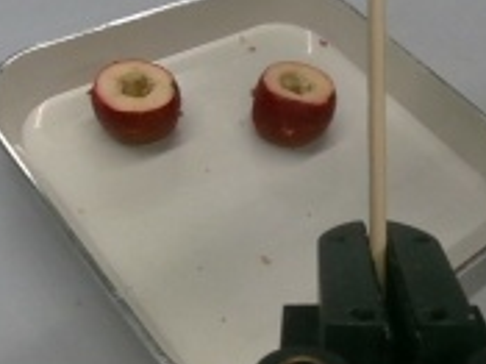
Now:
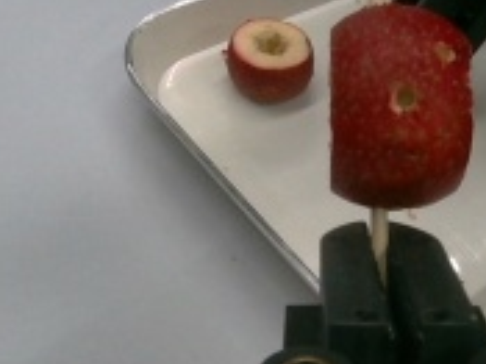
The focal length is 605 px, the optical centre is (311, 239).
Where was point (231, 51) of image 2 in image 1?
[94, 93]
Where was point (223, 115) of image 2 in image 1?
[86, 156]
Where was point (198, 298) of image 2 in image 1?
[37, 347]
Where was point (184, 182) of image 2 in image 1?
[38, 225]
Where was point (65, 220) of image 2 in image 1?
out of view
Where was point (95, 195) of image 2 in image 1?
out of view
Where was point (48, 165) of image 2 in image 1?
out of view
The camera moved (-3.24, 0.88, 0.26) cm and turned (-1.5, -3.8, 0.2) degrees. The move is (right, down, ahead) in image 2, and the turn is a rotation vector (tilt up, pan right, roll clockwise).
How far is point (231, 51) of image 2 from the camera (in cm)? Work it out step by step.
Same point in image 1: (94, 93)
Lens distortion: small
Without the rotation = (94, 93) rotated by (1.5, 3.8, -0.2) degrees = (137, 80)
Disparity in x = 137 - 231 = -94 px
Pixels from centre = 137 - 311 = -174 px
Depth = (focal length * move right - pixels from centre * move ahead) / disparity = (605 * (-3.24) - (-174) * 0.26) / (-94) = (-1960.2 - (-45.24)) / (-94) = -1914.96 / (-94) = 20.4 cm
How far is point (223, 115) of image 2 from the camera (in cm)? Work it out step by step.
Same point in image 1: (86, 156)
Lens distortion: small
Without the rotation = (86, 156) rotated by (1.5, 3.8, -0.2) degrees = (130, 143)
Disparity in x = 130 - 223 = -93 px
Pixels from centre = 130 - 311 = -181 px
Depth = (focal length * move right - pixels from centre * move ahead) / disparity = (605 * (-3.24) - (-181) * 0.26) / (-93) = (-1960.2 - (-47.06)) / (-93) = -1913.14 / (-93) = 20.6 cm
